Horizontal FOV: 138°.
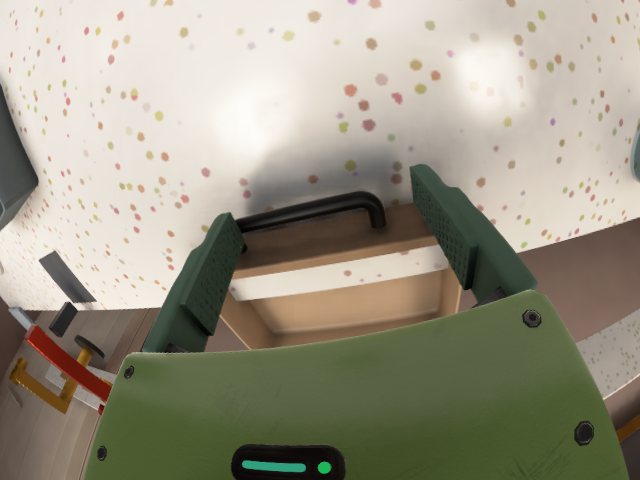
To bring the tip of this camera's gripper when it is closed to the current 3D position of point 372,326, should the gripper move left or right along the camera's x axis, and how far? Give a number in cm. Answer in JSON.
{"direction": "right", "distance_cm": 5.7}

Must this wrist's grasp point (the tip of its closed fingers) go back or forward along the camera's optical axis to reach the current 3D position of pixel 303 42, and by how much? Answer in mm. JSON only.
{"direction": "back", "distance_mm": 33}

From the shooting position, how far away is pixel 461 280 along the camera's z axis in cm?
8.6

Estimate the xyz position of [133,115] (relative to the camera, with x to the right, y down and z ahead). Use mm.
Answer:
(-127, -85, 135)

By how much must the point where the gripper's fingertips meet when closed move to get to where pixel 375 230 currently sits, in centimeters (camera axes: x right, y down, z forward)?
(3.1, 1.4, 0.5)

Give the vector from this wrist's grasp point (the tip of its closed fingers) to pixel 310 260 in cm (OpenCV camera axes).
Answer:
(-0.6, 3.1, 0.3)

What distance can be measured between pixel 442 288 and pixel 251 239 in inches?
7.04

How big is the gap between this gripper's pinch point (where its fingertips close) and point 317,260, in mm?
31

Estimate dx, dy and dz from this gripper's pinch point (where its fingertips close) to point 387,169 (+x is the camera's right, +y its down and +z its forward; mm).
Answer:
(41, -24, 9)

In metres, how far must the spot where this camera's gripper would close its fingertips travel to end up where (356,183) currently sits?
0.032

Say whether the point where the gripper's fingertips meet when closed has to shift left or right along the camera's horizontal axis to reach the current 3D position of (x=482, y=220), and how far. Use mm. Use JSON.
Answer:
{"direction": "right", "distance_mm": 56}

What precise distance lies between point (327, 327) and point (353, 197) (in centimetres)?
19.3

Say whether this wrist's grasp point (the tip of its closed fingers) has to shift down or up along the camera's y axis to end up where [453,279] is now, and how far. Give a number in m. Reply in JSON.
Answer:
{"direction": "down", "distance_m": 0.050}

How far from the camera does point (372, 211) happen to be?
14.1 centimetres

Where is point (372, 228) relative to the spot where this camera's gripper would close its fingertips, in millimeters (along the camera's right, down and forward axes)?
(30, 13, 8)

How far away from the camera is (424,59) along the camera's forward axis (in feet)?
0.365

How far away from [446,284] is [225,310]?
0.648ft

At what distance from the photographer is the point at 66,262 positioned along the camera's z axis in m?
0.242

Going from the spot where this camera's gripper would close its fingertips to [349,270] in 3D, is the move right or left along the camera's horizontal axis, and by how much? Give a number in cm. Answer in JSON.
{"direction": "right", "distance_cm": 2.3}

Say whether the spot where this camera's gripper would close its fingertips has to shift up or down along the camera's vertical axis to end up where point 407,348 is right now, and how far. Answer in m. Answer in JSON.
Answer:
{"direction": "down", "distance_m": 0.039}
